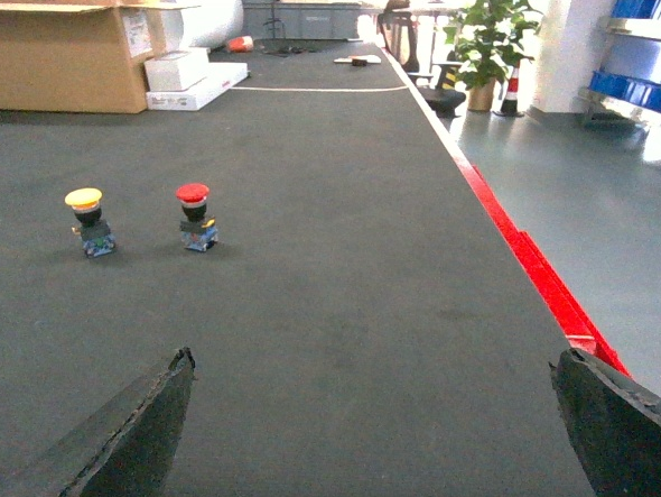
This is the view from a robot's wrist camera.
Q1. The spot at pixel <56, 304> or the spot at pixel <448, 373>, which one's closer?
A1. Out of the spot at pixel <448, 373> and the spot at pixel <56, 304>, closest to the camera is the spot at pixel <448, 373>.

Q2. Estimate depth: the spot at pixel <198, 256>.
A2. The camera depth at the spot at pixel <198, 256> is 55.8 centimetres.

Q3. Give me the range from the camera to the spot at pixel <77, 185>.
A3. From the viewpoint of this photo, the spot at pixel <77, 185> is 76.4 centimetres away.

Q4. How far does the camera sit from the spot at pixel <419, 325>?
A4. From the viewpoint of this photo, the spot at pixel <419, 325> is 44.9 centimetres away.

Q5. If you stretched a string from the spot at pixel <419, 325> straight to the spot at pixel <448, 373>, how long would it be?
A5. Measured point to point, the spot at pixel <419, 325> and the spot at pixel <448, 373> are 6.6 centimetres apart.

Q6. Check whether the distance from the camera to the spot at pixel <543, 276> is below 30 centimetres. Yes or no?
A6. No.

